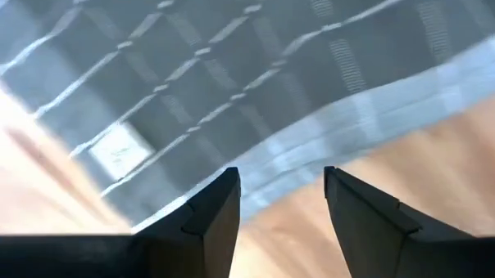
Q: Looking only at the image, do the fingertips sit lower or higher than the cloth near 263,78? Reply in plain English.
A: The fingertips are lower in the image.
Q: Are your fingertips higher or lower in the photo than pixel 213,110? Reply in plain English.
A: In the photo, the fingertips appear lower than pixel 213,110.
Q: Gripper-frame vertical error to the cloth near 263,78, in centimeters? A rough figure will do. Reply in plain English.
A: The gripper's vertical error to the cloth near 263,78, expressed in its own frame, is 3 cm up.
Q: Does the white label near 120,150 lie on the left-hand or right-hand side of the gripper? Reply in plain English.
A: To reach the white label near 120,150, the hand has to go left.
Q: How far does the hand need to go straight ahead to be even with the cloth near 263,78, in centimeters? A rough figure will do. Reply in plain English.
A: The cloth near 263,78 lies ahead of the gripper tips, along the gripper axis, by 5 cm.
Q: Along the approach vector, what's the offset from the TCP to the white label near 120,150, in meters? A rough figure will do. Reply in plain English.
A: The remaining forward travel before the fingers are even with the white label near 120,150 is 0.07 m.
